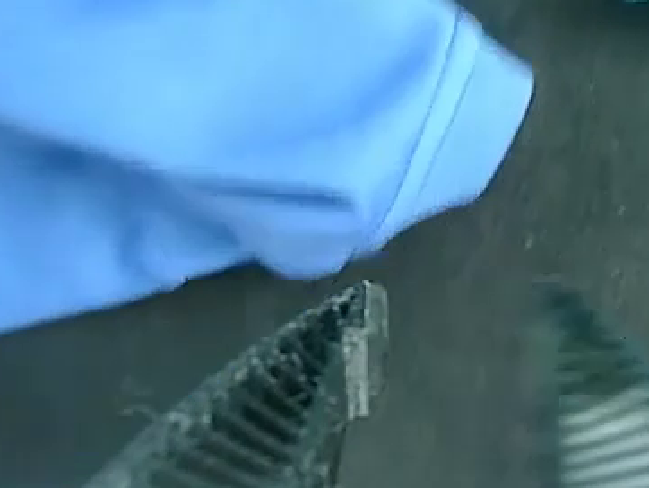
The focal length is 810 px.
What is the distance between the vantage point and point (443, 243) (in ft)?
0.77

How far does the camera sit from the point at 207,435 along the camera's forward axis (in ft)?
0.33

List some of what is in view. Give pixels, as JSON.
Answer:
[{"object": "blue shirt", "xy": [77, 87]}]

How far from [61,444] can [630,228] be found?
179 millimetres

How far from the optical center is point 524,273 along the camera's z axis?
23.5 centimetres

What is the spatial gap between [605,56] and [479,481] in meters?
0.14

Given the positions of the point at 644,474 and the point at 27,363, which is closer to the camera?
the point at 644,474

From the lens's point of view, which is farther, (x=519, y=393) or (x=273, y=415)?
(x=519, y=393)

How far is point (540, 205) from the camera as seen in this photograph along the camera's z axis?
229 mm

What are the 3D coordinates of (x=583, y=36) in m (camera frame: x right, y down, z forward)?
(0.071, -0.057, 0.214)

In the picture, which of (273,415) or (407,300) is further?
(407,300)

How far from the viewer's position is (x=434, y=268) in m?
0.24

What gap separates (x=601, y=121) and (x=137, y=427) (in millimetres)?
163

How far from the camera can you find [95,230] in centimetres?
21.3

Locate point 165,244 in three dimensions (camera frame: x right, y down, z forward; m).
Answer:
(-0.040, 0.000, 0.215)

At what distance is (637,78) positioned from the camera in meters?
0.22

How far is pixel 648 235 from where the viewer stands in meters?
0.23

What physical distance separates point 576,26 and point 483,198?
55 millimetres
